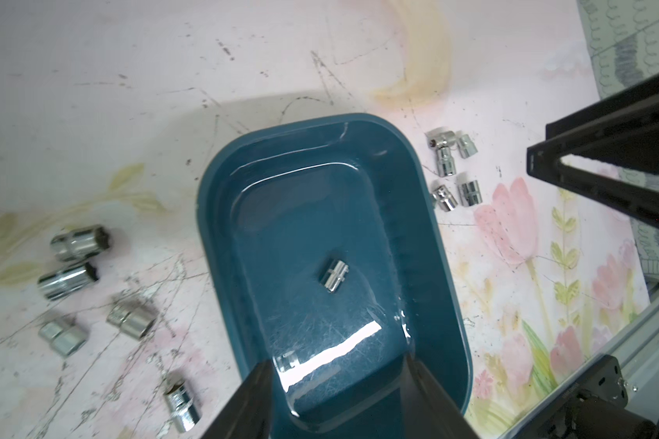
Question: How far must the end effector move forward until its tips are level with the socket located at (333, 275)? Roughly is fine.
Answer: 13 cm

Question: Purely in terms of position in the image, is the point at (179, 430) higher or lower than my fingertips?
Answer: lower

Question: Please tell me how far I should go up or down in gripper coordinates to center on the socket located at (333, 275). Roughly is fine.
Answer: 5 cm down

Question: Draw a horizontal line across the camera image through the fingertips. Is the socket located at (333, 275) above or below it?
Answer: above

